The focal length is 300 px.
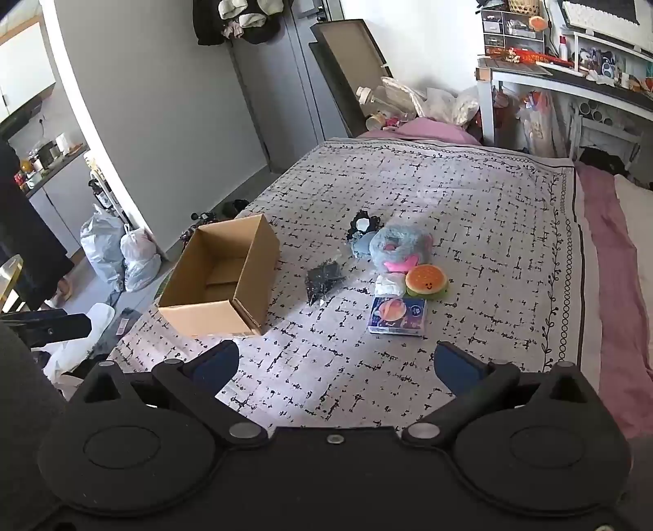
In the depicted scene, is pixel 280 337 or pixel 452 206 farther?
pixel 452 206

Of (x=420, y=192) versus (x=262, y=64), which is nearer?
(x=420, y=192)

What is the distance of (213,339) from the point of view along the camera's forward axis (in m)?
0.491

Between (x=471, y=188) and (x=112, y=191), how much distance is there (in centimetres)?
171.7

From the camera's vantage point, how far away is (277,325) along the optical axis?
47.4cm

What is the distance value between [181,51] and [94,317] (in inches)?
60.65

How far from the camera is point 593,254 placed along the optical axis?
1.310 ft

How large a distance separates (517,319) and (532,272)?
96 mm

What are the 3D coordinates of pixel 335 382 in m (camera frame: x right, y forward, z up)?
(0.001, 0.370, -0.143)

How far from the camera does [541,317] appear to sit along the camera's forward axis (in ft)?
1.173

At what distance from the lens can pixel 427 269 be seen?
16.84 inches

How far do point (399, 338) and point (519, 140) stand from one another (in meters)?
1.059

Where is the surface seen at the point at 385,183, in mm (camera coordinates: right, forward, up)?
(120, 691, 203)

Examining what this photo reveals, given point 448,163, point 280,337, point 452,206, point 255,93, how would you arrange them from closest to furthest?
point 280,337 < point 452,206 < point 448,163 < point 255,93

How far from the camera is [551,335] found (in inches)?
13.31

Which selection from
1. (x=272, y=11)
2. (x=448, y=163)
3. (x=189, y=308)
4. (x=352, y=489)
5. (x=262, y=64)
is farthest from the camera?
(x=262, y=64)

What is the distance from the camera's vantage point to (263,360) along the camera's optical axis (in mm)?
433

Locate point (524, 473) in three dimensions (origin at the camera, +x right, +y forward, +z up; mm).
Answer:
(34, 38, -37)

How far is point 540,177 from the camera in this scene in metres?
0.568

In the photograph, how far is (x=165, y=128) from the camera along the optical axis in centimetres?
128.0

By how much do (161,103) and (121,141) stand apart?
11.34 inches

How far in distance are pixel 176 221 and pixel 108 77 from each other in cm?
88.7

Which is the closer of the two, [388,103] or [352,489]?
[352,489]
